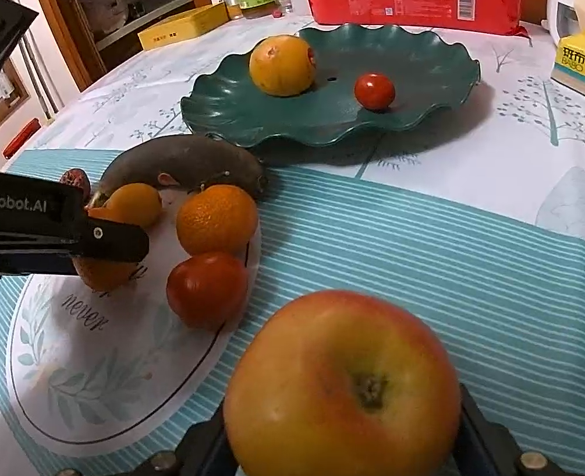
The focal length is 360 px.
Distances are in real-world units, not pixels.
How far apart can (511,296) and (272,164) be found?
0.16 meters

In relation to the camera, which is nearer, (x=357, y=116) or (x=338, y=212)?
(x=338, y=212)

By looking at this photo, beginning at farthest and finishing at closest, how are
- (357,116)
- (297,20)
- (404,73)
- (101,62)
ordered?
(101,62) > (297,20) > (404,73) > (357,116)

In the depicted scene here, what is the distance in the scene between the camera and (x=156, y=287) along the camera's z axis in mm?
180

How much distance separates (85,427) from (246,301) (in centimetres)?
10.4

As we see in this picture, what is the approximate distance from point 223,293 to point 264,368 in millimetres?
65

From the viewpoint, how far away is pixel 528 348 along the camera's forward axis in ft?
0.37

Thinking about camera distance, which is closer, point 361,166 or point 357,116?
point 361,166

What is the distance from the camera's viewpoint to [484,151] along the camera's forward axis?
19.4 centimetres

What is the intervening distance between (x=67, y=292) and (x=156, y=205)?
0.278 ft

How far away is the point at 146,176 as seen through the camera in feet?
0.74

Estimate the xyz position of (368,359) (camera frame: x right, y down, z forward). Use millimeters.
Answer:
(18, 29, 80)

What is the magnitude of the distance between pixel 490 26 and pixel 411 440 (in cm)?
48.4

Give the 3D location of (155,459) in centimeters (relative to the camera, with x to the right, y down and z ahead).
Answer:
(-3.7, 5.2, 7.1)

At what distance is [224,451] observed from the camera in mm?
82

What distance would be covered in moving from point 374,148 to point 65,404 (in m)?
0.23

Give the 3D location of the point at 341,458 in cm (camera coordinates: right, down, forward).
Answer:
(0.9, 4.6, 6.4)

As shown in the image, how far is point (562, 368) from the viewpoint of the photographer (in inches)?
4.00

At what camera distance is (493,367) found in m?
0.11

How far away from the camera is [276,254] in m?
0.17

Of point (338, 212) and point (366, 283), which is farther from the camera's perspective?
point (338, 212)

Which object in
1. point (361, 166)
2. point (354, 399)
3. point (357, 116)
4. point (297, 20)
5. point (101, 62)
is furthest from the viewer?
point (101, 62)

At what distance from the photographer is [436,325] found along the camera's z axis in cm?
13.0
